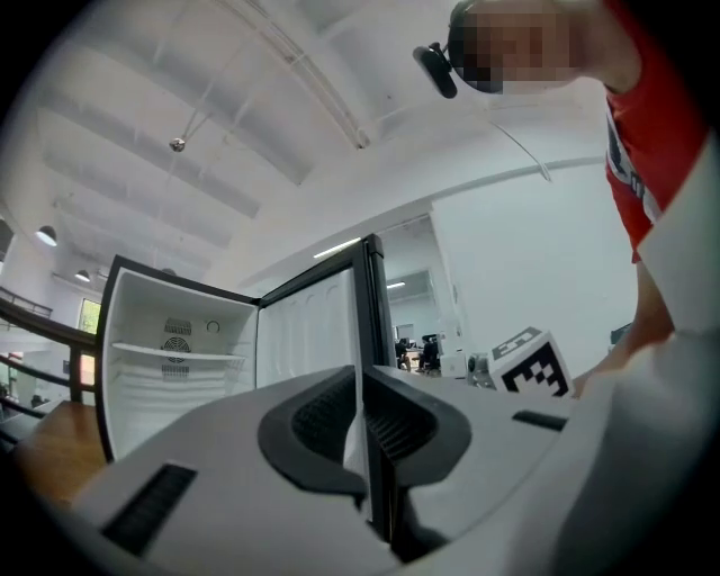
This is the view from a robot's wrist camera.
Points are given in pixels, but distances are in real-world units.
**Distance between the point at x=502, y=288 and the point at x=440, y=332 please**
1.23 m

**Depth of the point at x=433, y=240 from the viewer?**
3.35 m

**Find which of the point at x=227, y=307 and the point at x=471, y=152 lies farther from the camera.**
the point at x=471, y=152

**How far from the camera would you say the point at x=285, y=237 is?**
2.28 m

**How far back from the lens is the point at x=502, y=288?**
0.96 m

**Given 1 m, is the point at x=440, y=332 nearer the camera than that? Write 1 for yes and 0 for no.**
0

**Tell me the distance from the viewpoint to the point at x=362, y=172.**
1.83 m

